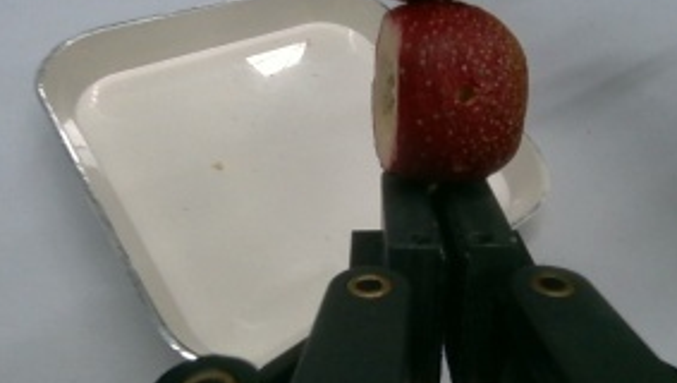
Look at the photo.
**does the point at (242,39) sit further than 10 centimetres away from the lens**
yes

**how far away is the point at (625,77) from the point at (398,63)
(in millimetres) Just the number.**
249

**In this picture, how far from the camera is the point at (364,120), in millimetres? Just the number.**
217

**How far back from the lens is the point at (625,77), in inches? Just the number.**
10.9

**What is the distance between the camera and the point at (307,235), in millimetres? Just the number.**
178

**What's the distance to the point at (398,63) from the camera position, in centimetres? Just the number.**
8.5

